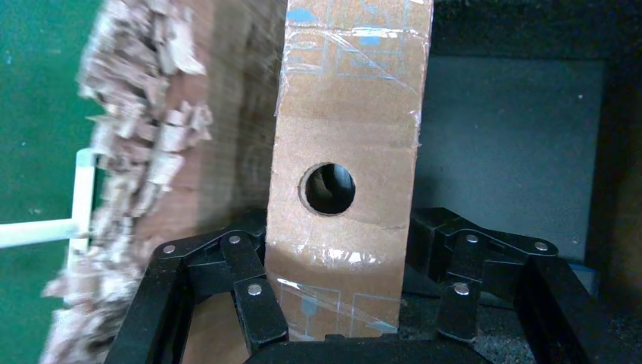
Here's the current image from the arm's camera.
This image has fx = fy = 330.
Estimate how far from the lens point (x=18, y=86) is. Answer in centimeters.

33.8 centimeters

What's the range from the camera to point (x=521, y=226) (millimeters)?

261 millimeters

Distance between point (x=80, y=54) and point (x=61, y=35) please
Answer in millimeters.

28 millimeters

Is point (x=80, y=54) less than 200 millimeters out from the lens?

no

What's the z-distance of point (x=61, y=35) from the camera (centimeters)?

32.2 centimeters

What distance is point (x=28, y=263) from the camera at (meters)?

0.357 meters

